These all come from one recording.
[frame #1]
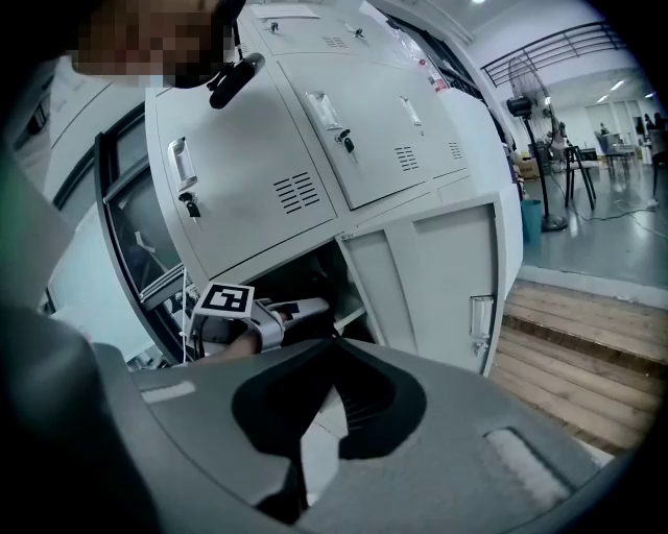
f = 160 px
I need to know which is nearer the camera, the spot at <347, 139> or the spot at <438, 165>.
spot at <347, 139>
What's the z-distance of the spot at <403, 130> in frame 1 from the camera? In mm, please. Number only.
316
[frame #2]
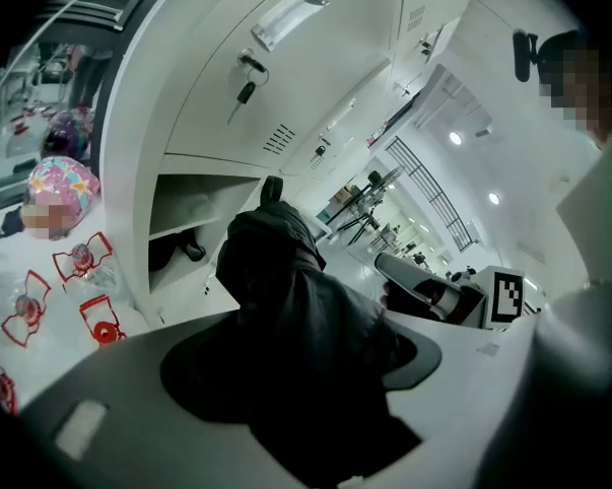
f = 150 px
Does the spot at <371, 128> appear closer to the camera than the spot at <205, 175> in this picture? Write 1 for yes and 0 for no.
0
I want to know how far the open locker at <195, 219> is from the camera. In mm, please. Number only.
375
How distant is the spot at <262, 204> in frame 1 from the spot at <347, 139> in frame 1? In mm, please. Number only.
183
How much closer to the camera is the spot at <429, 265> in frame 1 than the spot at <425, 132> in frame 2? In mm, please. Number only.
3716
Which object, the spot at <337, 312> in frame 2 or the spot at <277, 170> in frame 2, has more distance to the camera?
spot at <277, 170> in frame 2
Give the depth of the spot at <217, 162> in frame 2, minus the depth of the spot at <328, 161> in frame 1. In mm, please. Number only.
-67
